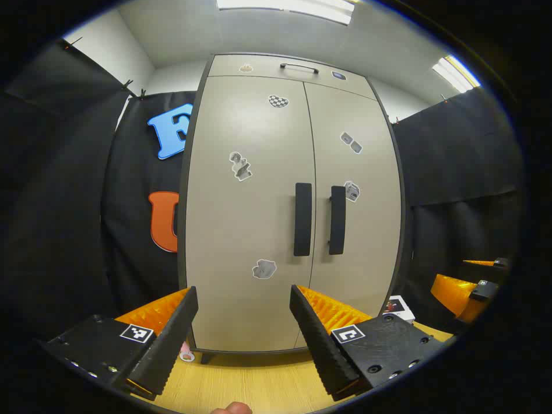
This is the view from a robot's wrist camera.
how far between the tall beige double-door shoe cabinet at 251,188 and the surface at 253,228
I'd say 8.1 cm.
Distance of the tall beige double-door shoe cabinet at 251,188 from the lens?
Maybe 32.9 cm.
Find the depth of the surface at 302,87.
It's 36.7 cm away.
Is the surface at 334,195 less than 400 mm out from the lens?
yes
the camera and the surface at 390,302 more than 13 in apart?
yes
